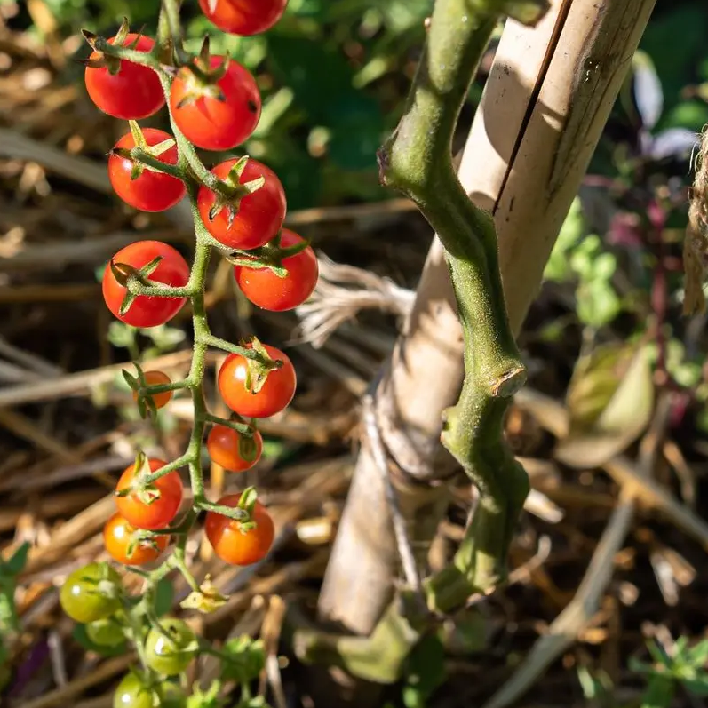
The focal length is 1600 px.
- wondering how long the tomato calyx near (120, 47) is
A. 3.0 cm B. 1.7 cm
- B
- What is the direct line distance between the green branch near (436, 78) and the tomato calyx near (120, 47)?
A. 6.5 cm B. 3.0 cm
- A
